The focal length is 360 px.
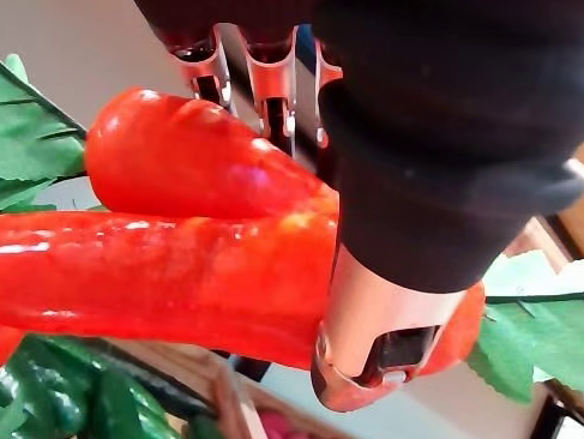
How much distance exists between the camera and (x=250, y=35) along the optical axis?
0.427ft

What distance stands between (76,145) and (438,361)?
16.9cm

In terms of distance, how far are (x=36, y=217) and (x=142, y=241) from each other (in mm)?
39

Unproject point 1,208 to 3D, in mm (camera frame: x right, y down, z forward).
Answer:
(-123, -5, 163)

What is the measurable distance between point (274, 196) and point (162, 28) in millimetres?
56

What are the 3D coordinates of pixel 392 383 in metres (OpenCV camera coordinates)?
(0.025, 0.040, 0.086)

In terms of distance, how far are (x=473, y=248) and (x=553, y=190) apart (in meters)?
0.016

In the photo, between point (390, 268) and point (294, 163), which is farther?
point (294, 163)

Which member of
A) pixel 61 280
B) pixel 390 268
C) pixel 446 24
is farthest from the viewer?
pixel 61 280

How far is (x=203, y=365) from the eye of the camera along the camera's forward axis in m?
0.536

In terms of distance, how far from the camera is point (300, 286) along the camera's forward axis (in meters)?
0.110

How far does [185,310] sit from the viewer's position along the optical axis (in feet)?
0.376

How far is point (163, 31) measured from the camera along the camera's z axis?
0.340 feet

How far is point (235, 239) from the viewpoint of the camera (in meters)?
0.118

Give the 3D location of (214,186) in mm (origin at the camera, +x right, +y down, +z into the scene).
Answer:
(-26, -11, 126)

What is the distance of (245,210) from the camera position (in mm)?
125

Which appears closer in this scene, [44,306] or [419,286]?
[419,286]

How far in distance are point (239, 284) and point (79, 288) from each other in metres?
0.050

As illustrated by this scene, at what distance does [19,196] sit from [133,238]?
80 mm

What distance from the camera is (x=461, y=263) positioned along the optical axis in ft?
0.216

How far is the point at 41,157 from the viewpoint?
0.541ft

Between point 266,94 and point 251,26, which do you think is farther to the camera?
point 266,94

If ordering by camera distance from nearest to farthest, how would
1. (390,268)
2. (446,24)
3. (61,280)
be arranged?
(446,24), (390,268), (61,280)
